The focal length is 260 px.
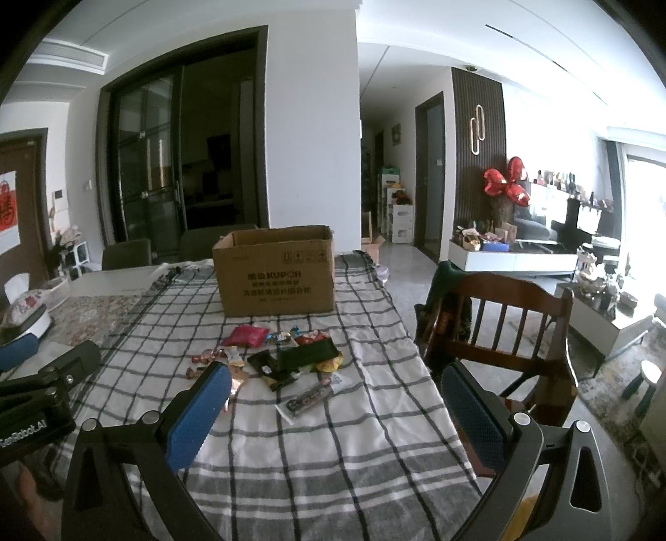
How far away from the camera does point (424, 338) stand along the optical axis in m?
0.493

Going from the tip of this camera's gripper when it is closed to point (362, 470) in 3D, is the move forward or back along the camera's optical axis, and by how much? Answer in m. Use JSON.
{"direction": "forward", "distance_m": 0.085}

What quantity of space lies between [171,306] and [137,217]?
1.708 metres

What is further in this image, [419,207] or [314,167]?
[419,207]

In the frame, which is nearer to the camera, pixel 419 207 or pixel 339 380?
pixel 339 380

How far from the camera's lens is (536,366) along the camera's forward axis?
1.523ft

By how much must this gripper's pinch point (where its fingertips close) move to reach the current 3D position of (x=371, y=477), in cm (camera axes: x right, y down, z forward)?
(3.4, 15.6, 7.6)

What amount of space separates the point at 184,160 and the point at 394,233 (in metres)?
2.994

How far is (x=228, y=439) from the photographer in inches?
9.56

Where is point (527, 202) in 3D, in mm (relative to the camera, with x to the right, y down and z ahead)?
(1898, -839, 1942)

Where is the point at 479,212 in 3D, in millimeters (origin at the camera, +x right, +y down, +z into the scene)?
(1515, -791, 2360)

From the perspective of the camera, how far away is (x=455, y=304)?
1.836 feet

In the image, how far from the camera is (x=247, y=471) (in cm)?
20.7

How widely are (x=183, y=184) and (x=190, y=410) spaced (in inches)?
77.96

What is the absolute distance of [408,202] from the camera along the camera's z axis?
369.9cm

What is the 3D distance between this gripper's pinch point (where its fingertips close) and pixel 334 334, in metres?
0.321

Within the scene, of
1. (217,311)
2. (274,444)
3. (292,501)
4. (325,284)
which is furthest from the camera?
(217,311)

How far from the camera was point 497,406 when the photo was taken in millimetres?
69

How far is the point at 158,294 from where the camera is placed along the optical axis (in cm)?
60.9

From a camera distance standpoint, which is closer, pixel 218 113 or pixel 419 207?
pixel 218 113

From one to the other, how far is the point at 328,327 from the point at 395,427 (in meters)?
0.240

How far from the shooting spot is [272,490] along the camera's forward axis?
0.189 m

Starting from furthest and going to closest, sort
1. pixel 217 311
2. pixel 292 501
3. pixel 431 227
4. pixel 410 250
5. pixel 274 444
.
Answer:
pixel 410 250 → pixel 431 227 → pixel 217 311 → pixel 274 444 → pixel 292 501

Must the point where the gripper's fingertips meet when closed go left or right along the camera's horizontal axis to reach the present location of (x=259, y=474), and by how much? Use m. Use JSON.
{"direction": "left", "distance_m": 0.083}

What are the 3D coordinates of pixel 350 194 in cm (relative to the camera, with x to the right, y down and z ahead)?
(8.5, -58.6, 155.6)

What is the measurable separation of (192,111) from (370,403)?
207.7 centimetres

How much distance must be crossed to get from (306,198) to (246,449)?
1.504 metres
